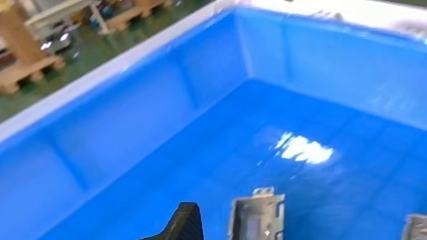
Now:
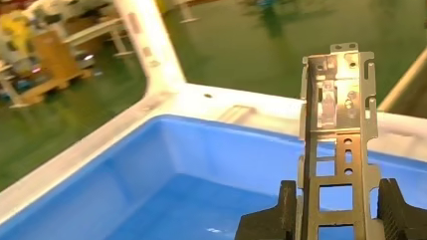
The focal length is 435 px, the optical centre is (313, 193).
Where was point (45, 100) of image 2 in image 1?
[129, 27]
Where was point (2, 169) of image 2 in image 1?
hidden
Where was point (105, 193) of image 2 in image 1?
[169, 90]
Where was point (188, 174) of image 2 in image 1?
[262, 80]
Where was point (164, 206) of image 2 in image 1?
[233, 112]
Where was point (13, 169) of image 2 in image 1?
hidden
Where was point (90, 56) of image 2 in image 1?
out of view
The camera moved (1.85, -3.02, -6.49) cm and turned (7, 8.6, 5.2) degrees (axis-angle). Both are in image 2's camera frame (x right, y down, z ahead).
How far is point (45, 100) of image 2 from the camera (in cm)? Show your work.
Match in image 1: (129, 27)
Lens distortion: small
Corrected for the turn = (129, 27) rotated by (-7, -8.6, -5.2) degrees = (42, 96)
Shift in y = 96 - 100 = -4 px, too small to triangulate
Depth by eye ~ 429.1 cm
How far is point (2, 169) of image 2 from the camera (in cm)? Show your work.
Match in image 1: hidden, so can't triangulate
Depth by eye ~ 334.6 cm
